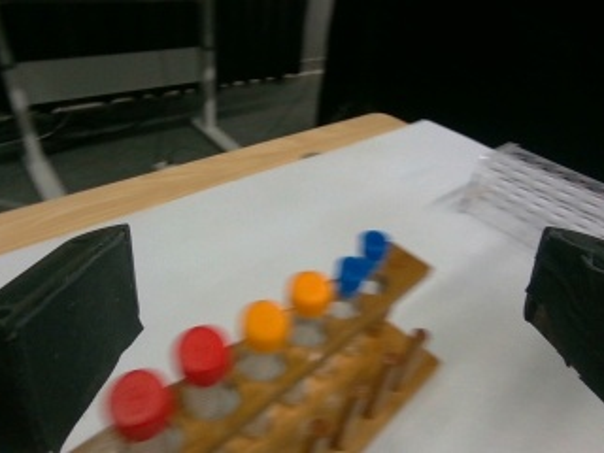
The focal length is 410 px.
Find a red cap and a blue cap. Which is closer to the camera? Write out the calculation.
Red cap: pixel (140, 397), depth ≈ 14.9 cm
Blue cap: pixel (355, 267), depth ≈ 21.2 cm
Compare the depths: 14.9 < 21.2
Answer: red cap
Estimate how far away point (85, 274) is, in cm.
6.9
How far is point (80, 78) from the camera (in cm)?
154.7
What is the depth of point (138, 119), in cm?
200.0
